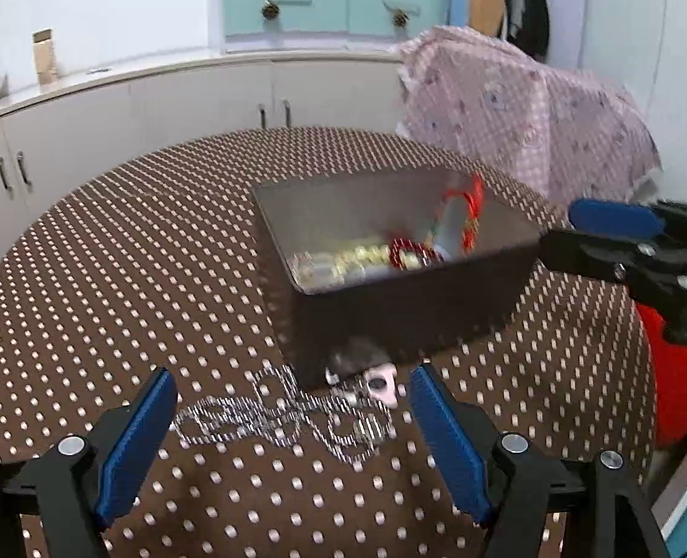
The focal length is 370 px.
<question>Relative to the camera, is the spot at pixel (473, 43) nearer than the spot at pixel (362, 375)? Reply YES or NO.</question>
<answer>NO</answer>
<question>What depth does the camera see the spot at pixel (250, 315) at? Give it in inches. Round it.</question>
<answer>8</answer>
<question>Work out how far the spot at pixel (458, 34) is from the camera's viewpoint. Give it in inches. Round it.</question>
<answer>36</answer>
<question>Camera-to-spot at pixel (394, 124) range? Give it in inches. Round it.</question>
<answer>42</answer>
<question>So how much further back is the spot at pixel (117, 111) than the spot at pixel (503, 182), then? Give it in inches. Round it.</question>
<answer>13</answer>
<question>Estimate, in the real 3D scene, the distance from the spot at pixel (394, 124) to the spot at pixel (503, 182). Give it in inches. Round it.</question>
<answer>31</answer>
